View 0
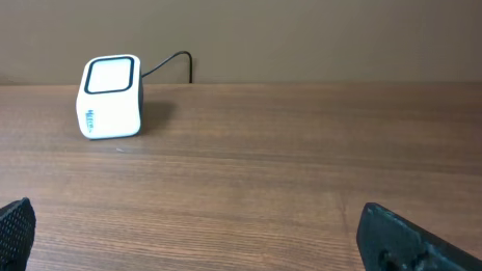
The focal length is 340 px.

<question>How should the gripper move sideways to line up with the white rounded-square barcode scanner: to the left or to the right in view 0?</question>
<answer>Left.</answer>
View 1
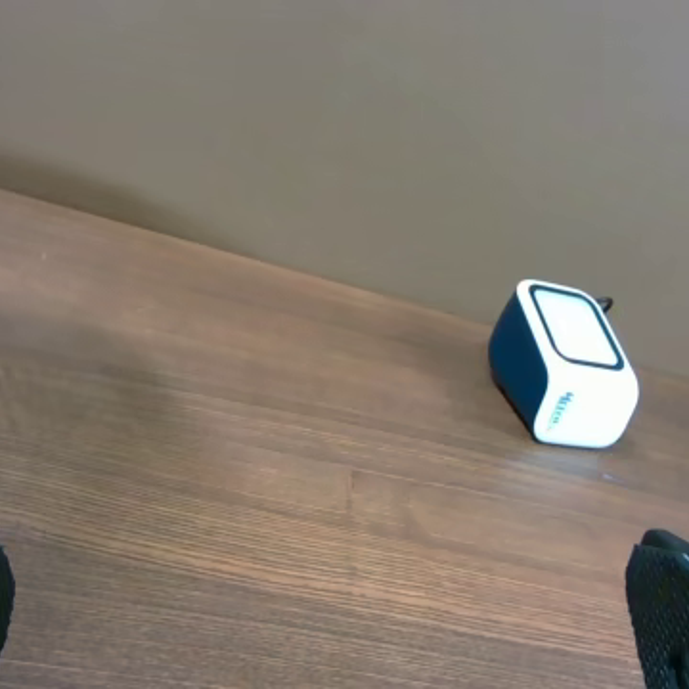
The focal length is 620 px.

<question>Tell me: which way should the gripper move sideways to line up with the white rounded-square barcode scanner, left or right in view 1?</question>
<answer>Right.</answer>
